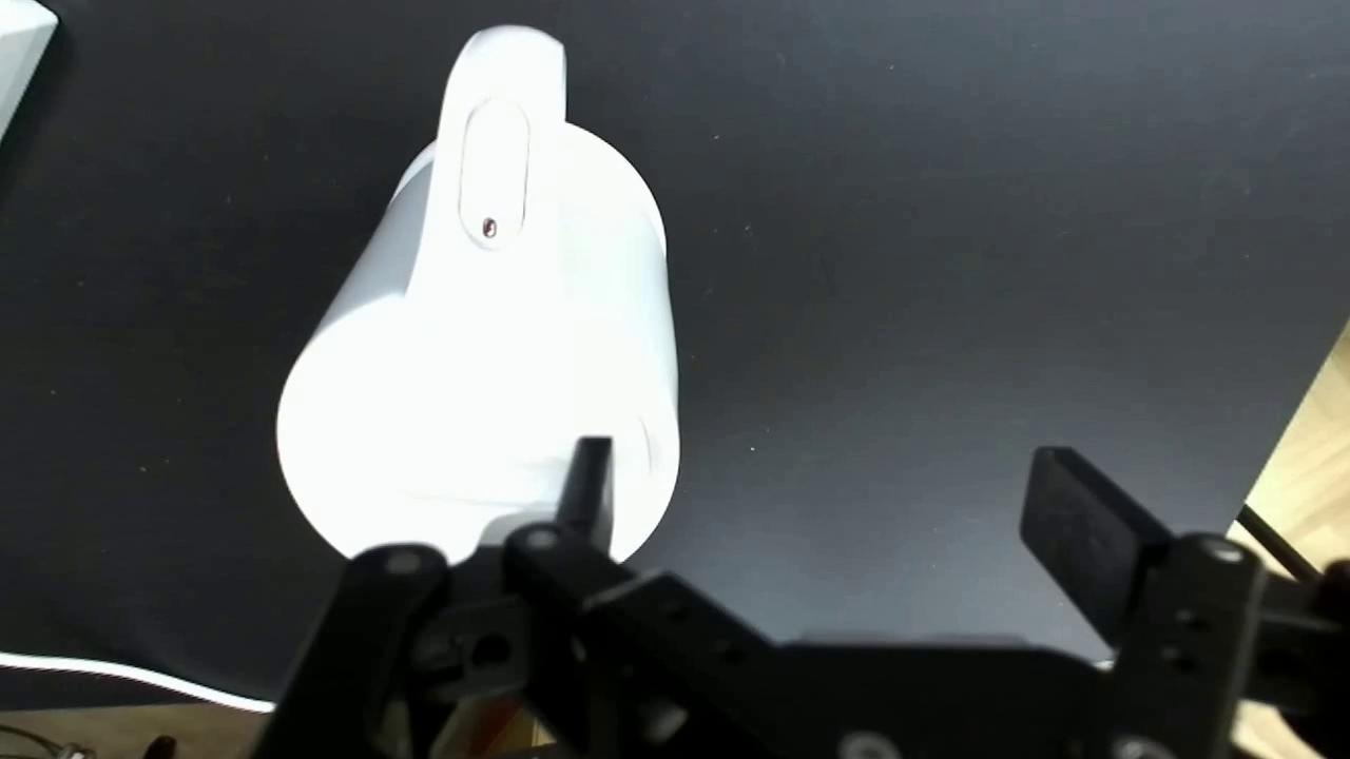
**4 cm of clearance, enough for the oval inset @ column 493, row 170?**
Yep

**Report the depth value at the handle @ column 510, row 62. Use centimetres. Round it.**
21 cm from the camera.

